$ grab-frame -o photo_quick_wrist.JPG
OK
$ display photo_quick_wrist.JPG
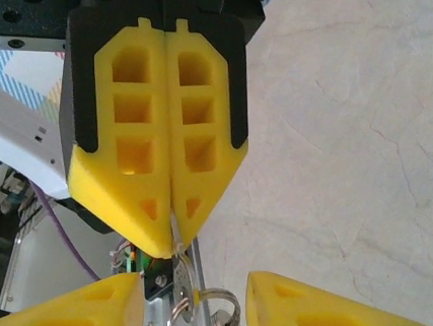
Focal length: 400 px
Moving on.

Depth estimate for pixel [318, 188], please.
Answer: Pixel [318, 188] lies at roughly 38.1 cm from the camera.
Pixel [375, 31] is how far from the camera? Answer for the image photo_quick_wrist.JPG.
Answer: From where the picture was taken, pixel [375, 31] is about 42.0 cm away.
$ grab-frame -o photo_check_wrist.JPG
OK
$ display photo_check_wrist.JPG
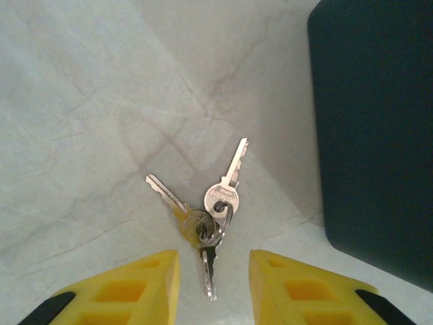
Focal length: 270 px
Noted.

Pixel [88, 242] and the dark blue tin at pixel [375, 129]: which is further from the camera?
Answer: Checking pixel [88, 242] against the dark blue tin at pixel [375, 129], the farther from the camera turns out to be pixel [88, 242].
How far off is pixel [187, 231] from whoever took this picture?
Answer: The depth of pixel [187, 231] is 12.1 cm.
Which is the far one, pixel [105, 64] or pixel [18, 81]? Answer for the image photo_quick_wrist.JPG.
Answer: For pixel [105, 64] versus pixel [18, 81], the deeper object is pixel [18, 81].
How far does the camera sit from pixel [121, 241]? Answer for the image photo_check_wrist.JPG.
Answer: The distance between the lens and pixel [121, 241] is 11.8 cm.
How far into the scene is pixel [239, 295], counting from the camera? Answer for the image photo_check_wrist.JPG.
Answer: Pixel [239, 295] is at a depth of 12.6 cm.
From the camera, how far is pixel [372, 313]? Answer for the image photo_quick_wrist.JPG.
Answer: Measured from the camera, pixel [372, 313] is 7.3 cm away.
